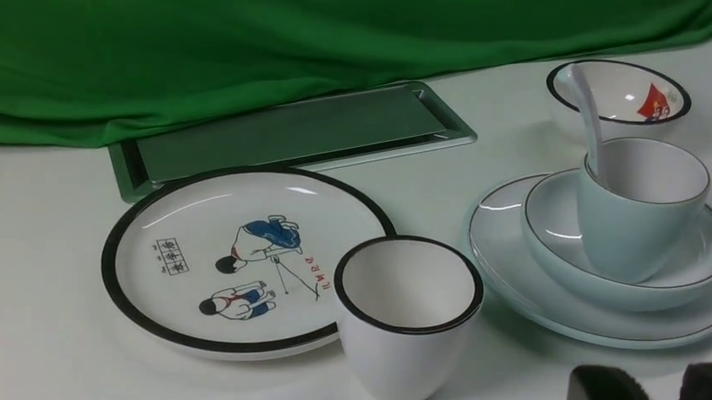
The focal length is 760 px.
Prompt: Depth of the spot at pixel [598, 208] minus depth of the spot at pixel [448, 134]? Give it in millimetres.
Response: roughly -203 mm

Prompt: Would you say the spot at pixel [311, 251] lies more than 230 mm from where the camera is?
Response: yes

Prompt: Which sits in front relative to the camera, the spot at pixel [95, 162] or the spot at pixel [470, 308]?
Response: the spot at pixel [470, 308]

